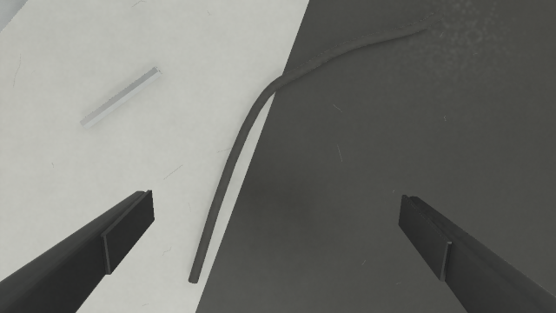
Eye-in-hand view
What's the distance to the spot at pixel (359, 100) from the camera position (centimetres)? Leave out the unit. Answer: 23.4
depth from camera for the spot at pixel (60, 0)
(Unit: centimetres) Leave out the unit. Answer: 23.7
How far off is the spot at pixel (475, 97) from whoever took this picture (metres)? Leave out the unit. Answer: 0.235
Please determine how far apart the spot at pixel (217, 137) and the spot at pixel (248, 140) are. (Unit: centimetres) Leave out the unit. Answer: 2.2
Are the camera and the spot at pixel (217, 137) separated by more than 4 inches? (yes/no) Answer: yes
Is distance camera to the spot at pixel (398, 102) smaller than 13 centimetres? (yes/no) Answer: no
